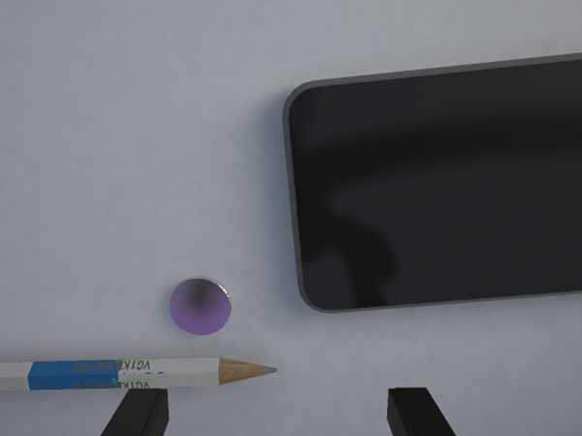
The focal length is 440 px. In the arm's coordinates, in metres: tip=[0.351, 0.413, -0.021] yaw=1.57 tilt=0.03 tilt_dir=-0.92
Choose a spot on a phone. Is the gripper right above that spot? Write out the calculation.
Phone: at (440, 184)
Spot straight below the gripper: (280, 340)
Gap right in the picture ≈ 0.049 m
Gap up in the picture ≈ 0.058 m
Picture right, in the arm's axes = (cos(yaw), sin(yaw)) = (cos(1.57), sin(1.57)) = (0.001, 1.000)
Picture up, in the arm's axes = (-sin(yaw), cos(yaw)) = (-1.000, 0.001)
Move = gap right × picture right + gap up × picture up = 0.049 × (0.001, 1.000) + 0.058 × (-1.000, 0.001) = (-0.058, 0.049) m
New position = tip + move = (0.351, 0.413) + (-0.058, 0.049) = (0.293, 0.462) m
Length of the move = √((-0.058)² + 0.049²) = 0.076 m
Lined up (within 0.02 m)? 0.076 ≥ 0.02, so no
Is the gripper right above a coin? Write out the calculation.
Coin: at (200, 306)
Spot straight below the gripper: (280, 340)
Gap right in the picture ≈ -0.028 m
Gap up in the picture ≈ 0.014 m
Picture right, in the arm's axes = (cos(yaw), sin(yaw)) = (cos(1.57), sin(1.57)) = (0.001, 1.000)
Picture up, in the arm's axes = (-sin(yaw), cos(yaw)) = (-1.000, 0.001)
Move = gap right × picture right + gap up × picture up = -0.028 × (0.001, 1.000) + 0.014 × (-1.000, 0.001) = (-0.014, -0.028) m
New position = tip + move = (0.351, 0.413) + (-0.014, -0.028) = (0.337, 0.385) m
Length of the move = √((-0.014)² + (-0.028)²) = 0.031 m
Lined up (within 0.02 m)? 0.031 ≥ 0.02, so no
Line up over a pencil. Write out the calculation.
Pencil: at (111, 373)
Spot straight below the gripper: (280, 340)
Gap right in the picture ≈ -0.058 m
Gap up in the picture ≈ -0.008 m
Picture right, in the arm's axes = (cos(yaw), sin(yaw)) = (cos(1.57), sin(1.57)) = (0.001, 1.000)
Picture up, in the arm's axes = (-sin(yaw), cos(yaw)) = (-1.000, 0.001)
Move = gap right × picture right + gap up × picture up = -0.058 × (0.001, 1.000) + (-0.008) × (-1.000, 0.001) = (0.008, -0.058) m
New position = tip + move = (0.351, 0.413) + (0.008, -0.058) = (0.359, 0.355) m
Length of the move = √(0.008² + (-0.058)²) = 0.059 m
Lined up before the move (within 0.02 m)? 0.059 ≥ 0.02, so no
